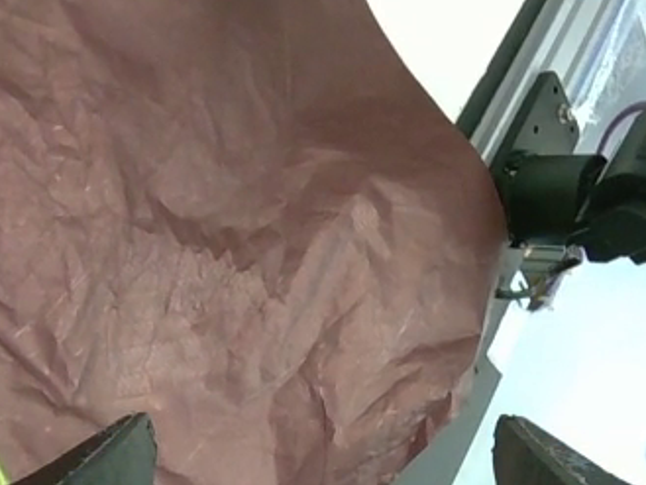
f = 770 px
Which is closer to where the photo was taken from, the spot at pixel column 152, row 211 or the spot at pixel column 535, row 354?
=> The spot at pixel column 152, row 211
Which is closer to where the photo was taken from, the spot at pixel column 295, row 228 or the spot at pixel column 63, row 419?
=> The spot at pixel column 63, row 419
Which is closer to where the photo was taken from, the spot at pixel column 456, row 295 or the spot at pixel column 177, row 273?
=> The spot at pixel column 177, row 273
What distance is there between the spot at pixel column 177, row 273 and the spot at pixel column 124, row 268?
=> 2.7 cm
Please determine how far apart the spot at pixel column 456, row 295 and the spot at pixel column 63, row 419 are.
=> 24.5 cm
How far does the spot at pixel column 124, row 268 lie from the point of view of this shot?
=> 33.8 cm
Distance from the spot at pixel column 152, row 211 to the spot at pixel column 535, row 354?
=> 34.6 cm
